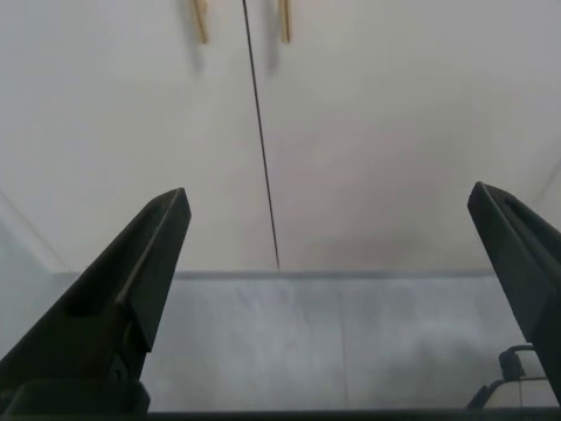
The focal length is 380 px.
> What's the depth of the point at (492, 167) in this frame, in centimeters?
49.0
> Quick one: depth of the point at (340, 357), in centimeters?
72.7
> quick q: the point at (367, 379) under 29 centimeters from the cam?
no
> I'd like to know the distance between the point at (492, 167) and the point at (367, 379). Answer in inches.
17.4
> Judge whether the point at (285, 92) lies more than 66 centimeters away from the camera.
no
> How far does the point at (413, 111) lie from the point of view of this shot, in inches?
16.8
